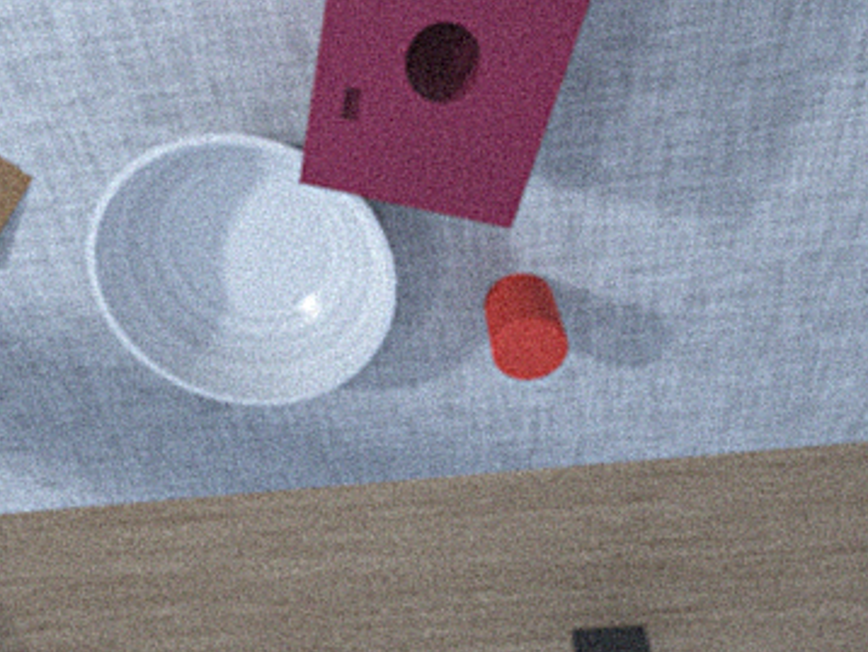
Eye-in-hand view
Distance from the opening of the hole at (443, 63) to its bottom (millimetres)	27
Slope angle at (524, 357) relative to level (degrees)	0
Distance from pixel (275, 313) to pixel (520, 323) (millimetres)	110
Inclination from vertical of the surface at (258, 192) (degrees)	89
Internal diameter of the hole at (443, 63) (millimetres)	21
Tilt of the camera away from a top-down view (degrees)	33
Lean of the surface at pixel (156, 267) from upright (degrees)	45
